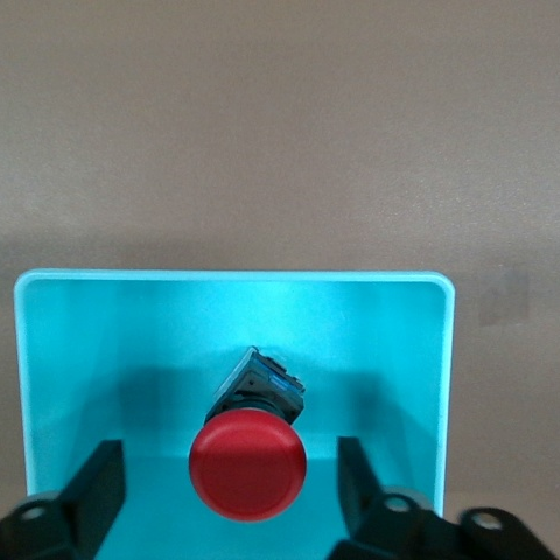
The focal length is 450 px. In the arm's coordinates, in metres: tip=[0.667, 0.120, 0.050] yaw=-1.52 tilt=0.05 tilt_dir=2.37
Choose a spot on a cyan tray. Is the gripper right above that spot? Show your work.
Cyan tray: pixel (233, 306)
Going straight down, the gripper lands at: (231, 455)
Gap right in the picture ≈ -0.005 m
Gap up in the picture ≈ 0.043 m
Picture right, in the arm's axes = (cos(yaw), sin(yaw)) = (cos(-1.52), sin(-1.52)) = (0.051, -0.999)
Picture up, in the arm's axes = (-sin(yaw), cos(yaw)) = (0.999, 0.051)
Move = gap right * picture right + gap up * picture up = -0.005 * (0.051, -0.999) + 0.043 * (0.999, 0.051) = (0.043, 0.007) m
New position = tip + move = (0.667, 0.120) + (0.043, 0.007) = (0.710, 0.127) m
Distance to move = sqrt(0.043^2 + 0.007^2) = 0.044 m
Lined up (within 0.02 m)? 0.044 >= 0.02, so no
